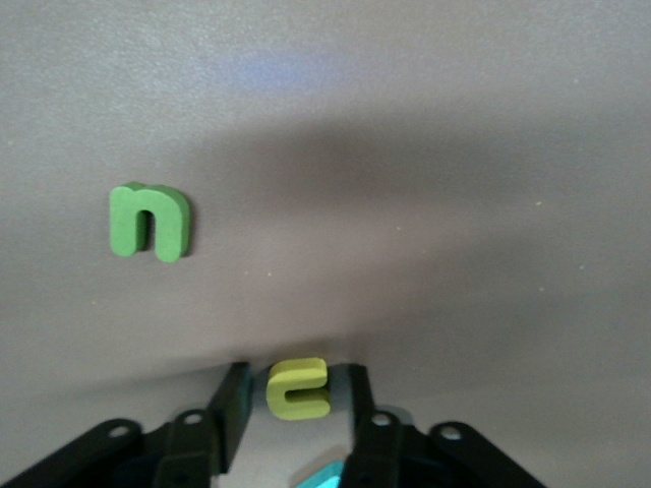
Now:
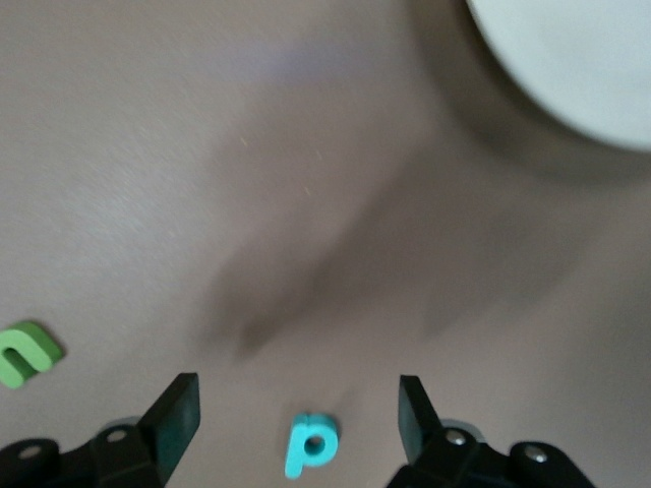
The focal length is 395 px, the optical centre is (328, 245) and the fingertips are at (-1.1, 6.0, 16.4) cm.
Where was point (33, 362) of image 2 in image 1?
[160, 244]
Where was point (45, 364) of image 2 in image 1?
[169, 253]
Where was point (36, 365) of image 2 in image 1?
[161, 251]
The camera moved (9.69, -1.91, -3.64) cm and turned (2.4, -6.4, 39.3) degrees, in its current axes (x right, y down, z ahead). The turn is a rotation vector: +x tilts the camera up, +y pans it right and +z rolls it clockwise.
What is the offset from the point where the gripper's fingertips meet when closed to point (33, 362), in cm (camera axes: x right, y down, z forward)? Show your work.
Match in image 1: (160, 244)
Lens distortion: small
Corrected for the turn = (160, 244) rotated by (-2.4, 6.4, -39.3) degrees = (247, 348)
Parallax in x = 247 - 33 = 214 px
Pixels from centre = 247 - 328 = -81 px
Depth = (focal length × move right - pixels from centre × move ahead) / parallax = (395 × 9.69 - (-81) × (-3.64)) / 214 = (3827.55 - 294.84) / 214 = 3532.71 / 214 = 16.5 cm
Right of the camera ≈ -12.5 cm
Down from the camera ≈ 5.0 cm
Offset = (right, down, depth) - fingertips = (-12.5, 5.0, 16.5) - (-1.1, 6.0, 16.4) = (-11.4, -1.0, 0.1) cm
Between the fingers? no
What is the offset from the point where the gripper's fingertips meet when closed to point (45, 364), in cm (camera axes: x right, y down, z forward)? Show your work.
Match in image 1: (169, 253)
Lens distortion: small
Corrected for the turn = (169, 253) rotated by (-2.4, 6.4, -39.3) degrees = (259, 350)
Parallax in x = 259 - 45 = 214 px
Pixels from centre = 259 - 328 = -69 px
Depth = (focal length × move right - pixels from centre × move ahead) / parallax = (395 × 9.69 - (-69) × (-3.64)) / 214 = (3827.55 - 251.16) / 214 = 3576.39 / 214 = 16.7 cm
Right of the camera ≈ -12.1 cm
Down from the camera ≈ 5.1 cm
Offset = (right, down, depth) - fingertips = (-12.1, 5.1, 16.7) - (-1.1, 6.0, 16.4) = (-11.0, -0.9, 0.3) cm
Between the fingers? no
